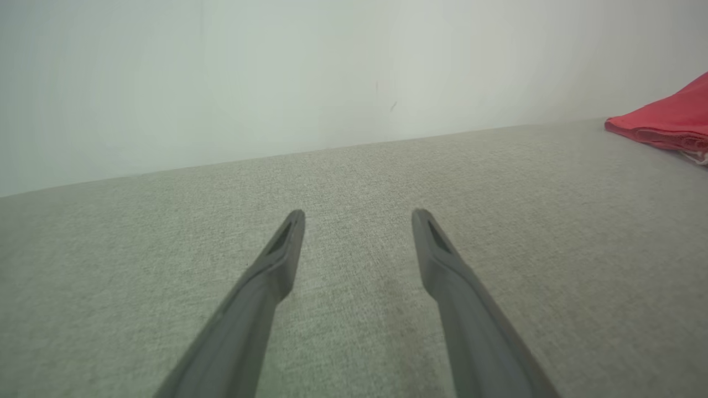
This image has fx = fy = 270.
What is the distance between the camera and pixel (598, 252) (millimeters)? A rough figure will do. Leave out the unit.
146
Depth estimate for the pale wall at pixel (277, 71), please. I need it in millimeters. A rough figure will do. Leave out the unit.
370
Does pixel (355, 364) lie beyond 200 millimeters of the camera? True or false?
False.
